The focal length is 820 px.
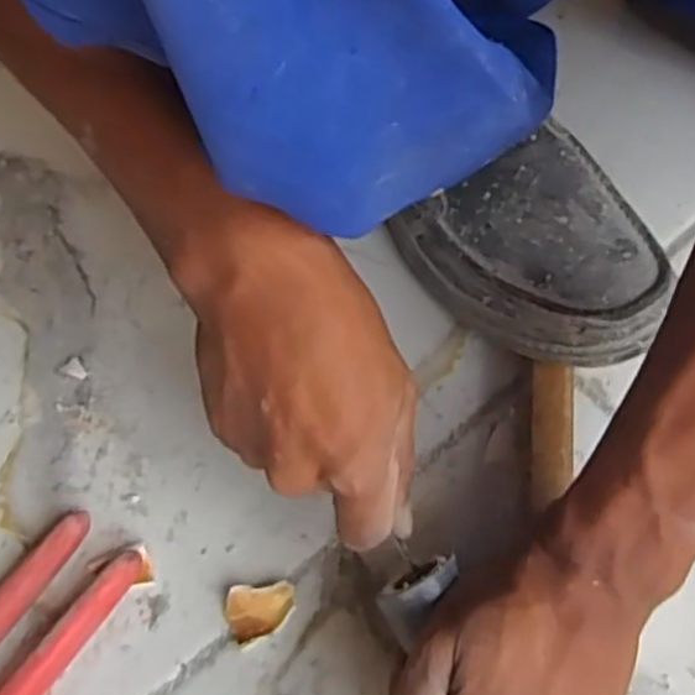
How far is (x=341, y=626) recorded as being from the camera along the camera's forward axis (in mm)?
363

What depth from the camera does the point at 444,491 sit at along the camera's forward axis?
0.389 metres

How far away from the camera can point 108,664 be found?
373 mm

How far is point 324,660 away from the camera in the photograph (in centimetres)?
35.7

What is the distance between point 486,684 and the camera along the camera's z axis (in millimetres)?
267

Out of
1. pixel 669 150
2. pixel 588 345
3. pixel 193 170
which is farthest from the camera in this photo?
pixel 669 150

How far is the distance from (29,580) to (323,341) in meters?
0.186

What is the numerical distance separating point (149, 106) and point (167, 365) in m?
0.184

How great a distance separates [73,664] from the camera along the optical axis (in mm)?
373

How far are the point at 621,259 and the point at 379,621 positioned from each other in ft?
0.638

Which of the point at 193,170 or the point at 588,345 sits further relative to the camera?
the point at 588,345

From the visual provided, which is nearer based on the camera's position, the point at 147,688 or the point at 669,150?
the point at 147,688

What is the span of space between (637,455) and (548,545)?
50 millimetres

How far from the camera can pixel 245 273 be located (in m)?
0.284

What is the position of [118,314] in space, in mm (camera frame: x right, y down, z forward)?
(-120, -19, 457)

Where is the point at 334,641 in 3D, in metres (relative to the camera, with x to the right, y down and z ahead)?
(-0.003, 0.124, 0.360)

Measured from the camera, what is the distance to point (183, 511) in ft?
1.309

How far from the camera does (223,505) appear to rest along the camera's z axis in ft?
1.305

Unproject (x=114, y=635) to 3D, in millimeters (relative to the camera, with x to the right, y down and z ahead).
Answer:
(-98, 123, 377)

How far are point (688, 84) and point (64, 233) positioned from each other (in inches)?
15.01

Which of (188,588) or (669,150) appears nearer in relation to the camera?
(188,588)

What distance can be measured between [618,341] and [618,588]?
0.389ft

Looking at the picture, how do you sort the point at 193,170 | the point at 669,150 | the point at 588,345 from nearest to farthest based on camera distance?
the point at 193,170
the point at 588,345
the point at 669,150
